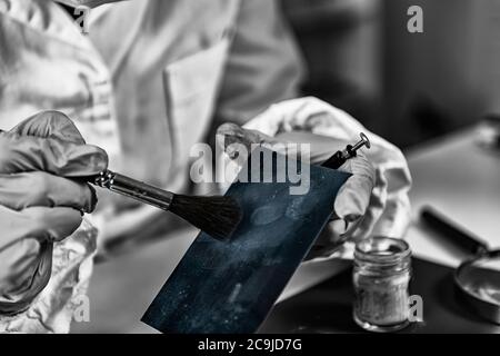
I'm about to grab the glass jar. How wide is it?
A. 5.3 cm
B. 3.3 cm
B.
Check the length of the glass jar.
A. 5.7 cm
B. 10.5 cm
A.
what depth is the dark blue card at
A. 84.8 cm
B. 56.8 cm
B.
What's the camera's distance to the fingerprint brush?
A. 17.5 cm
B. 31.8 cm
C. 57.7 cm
C.
